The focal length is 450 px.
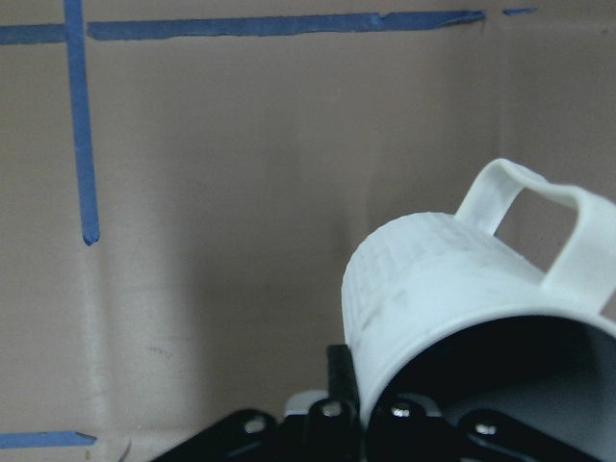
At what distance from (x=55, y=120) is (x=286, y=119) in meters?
0.134

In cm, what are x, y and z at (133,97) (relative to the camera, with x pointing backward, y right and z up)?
(-25.9, -10.6, 7.6)

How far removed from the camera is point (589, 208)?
170 mm

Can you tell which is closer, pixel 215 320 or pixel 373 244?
pixel 373 244

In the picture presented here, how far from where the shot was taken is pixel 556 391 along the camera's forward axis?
0.175 meters

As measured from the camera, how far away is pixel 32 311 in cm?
27.5

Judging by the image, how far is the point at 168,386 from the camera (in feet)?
0.928

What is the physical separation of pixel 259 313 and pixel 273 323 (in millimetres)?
11

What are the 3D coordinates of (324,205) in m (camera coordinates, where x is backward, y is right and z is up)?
(-0.270, 0.005, 0.015)

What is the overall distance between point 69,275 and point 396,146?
0.211 metres

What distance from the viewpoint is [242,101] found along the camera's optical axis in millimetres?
261

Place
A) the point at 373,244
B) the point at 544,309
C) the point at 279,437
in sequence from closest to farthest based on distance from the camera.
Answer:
the point at 279,437, the point at 544,309, the point at 373,244

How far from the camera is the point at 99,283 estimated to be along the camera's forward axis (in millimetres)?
273

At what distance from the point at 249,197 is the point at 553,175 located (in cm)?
18.3

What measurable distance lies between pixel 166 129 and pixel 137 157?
0.94 inches

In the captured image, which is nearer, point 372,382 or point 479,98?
point 372,382

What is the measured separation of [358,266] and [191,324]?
138 mm

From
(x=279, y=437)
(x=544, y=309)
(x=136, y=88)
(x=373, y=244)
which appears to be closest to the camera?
(x=279, y=437)

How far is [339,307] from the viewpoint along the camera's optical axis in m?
0.278

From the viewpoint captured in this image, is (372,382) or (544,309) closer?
(372,382)

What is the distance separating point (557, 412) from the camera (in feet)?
0.563

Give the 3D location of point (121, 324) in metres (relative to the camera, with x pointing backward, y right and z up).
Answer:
(-0.277, -0.120, -0.058)

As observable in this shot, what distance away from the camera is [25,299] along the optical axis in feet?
0.897
